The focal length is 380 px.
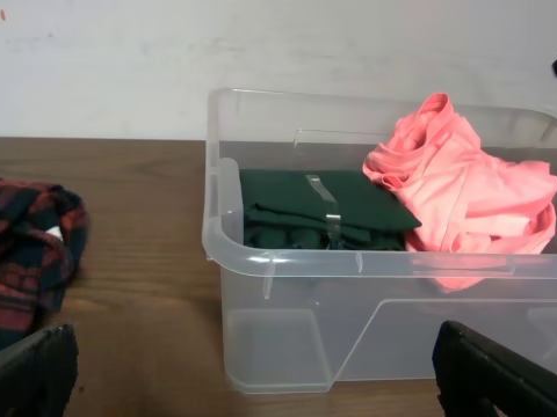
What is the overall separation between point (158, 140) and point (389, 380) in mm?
474

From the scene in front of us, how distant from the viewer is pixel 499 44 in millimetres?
631

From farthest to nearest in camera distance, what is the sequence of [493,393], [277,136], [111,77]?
[111,77] → [277,136] → [493,393]

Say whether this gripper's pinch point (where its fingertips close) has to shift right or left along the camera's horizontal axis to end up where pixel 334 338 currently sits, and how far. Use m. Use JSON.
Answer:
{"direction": "right", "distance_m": 0.042}

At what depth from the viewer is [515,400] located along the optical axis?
69 mm

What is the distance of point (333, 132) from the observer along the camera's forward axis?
0.422 m

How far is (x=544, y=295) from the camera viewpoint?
0.220 metres

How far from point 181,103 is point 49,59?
189 millimetres

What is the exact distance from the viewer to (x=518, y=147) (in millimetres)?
456

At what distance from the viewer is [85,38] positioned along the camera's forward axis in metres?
0.492

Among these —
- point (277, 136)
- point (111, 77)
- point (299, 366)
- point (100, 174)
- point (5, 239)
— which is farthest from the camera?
point (111, 77)

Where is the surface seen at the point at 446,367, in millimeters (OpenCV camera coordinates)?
(40, 38, 93)

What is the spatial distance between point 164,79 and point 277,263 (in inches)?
18.04

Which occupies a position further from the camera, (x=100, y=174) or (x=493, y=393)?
(x=100, y=174)

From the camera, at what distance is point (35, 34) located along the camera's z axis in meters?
0.475

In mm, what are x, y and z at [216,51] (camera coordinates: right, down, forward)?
(-90, -228, 539)

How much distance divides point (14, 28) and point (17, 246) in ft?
1.123

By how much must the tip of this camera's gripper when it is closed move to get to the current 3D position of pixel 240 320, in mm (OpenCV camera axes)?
(-13, 30, 119)

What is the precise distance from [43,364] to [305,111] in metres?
0.363

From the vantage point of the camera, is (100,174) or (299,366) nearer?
(299,366)

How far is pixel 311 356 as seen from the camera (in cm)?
24.4

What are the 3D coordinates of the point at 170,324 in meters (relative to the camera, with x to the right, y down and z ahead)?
(-0.088, 0.094, 0.297)

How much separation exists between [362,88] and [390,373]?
46.7cm

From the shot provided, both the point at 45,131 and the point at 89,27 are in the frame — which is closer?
the point at 89,27

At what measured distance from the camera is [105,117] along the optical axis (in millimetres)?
554

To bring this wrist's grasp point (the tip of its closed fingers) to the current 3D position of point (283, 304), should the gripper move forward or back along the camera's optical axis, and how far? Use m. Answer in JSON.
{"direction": "forward", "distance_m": 0.108}

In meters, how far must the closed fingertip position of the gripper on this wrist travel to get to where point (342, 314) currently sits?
0.131
